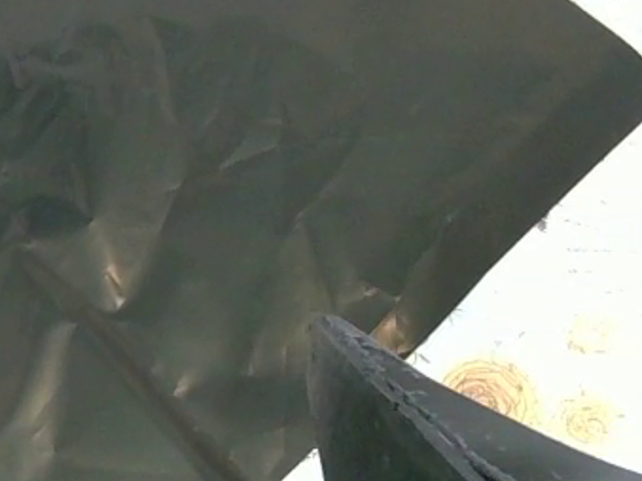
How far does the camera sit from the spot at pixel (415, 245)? About 40.1 cm from the camera.
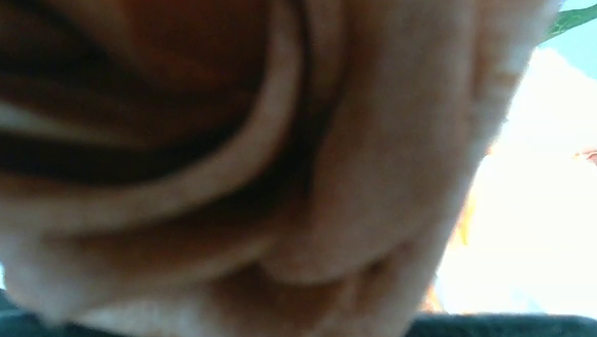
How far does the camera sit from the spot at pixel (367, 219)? About 5.3 cm from the camera.
